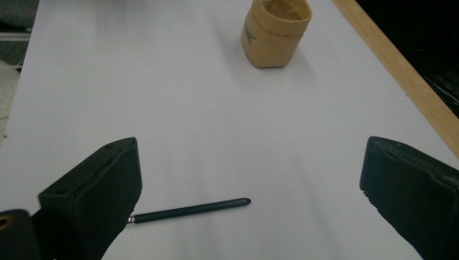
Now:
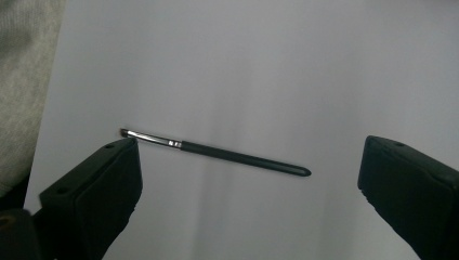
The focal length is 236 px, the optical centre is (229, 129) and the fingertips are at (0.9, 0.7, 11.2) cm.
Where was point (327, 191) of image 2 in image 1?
[270, 210]
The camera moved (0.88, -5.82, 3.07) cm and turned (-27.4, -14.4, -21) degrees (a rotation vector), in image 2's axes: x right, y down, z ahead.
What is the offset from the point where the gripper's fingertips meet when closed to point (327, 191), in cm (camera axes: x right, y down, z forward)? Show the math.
Match in image 1: (270, 210)
Lens distortion: small
With the camera's turn undone = (270, 210) rotated by (27.4, 14.4, 21) degrees = (318, 118)
Parallax in y = 118 - 191 = -73 px
Pixels from centre = 118 - 129 = -11 px
Depth = (focal length * move down - pixels from centre * move ahead) / parallax = (236 * (-5.82) - (-11) * 3.07) / (-73) = (-1373.52 - (-33.77)) / (-73) = -1339.75 / (-73) = 18.4 cm
Right of the camera = (x - centre x) * depth / focal length = (327 - 229) * 18.4 / 236 = 7.6 cm
Down from the camera = (y - centre y) * depth / focal length = (191 - 129) * 18.4 / 236 = 4.8 cm
From the fingertips = (right, down, depth) - fingertips = (7.6, 4.8, 18.4) - (0.9, 0.7, 11.2) = (6.7, 4.1, 7.2) cm
Between the fingers? no
